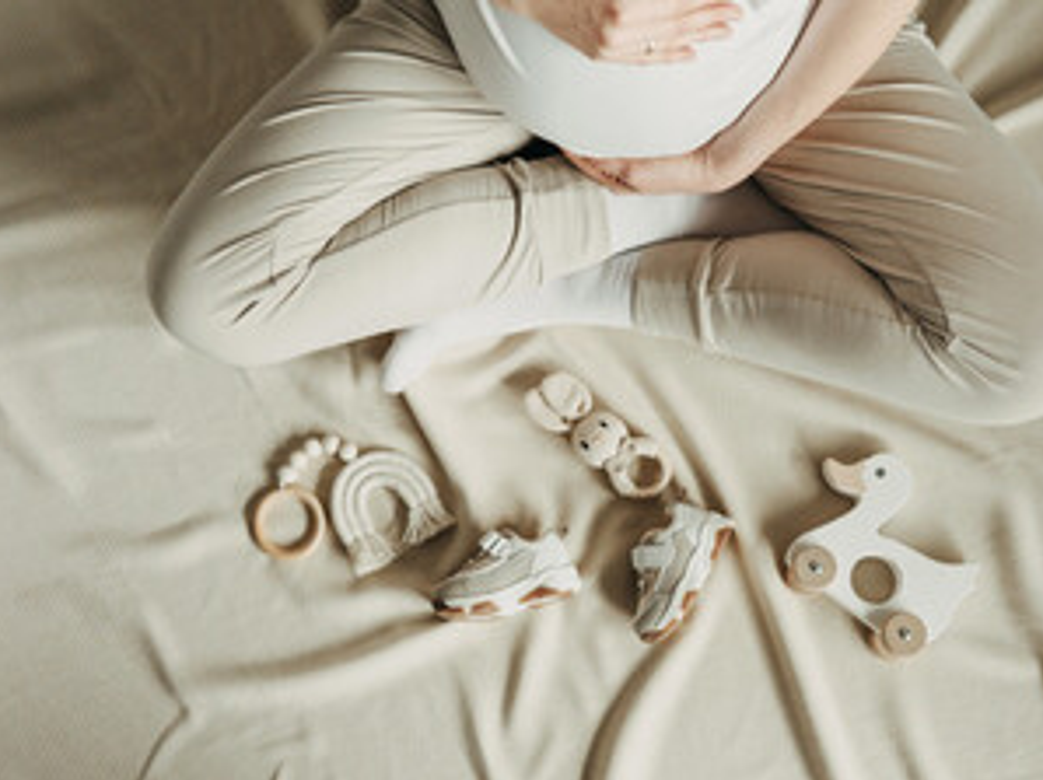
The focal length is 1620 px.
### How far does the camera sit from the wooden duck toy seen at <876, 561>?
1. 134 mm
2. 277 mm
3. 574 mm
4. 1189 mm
4.

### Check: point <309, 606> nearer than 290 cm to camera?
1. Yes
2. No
1.

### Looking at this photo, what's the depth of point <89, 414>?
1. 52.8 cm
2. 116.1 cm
2.

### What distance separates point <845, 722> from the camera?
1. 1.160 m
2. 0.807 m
1.

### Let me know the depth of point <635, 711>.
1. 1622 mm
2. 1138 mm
2.

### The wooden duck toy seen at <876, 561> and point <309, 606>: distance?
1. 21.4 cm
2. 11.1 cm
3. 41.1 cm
3.

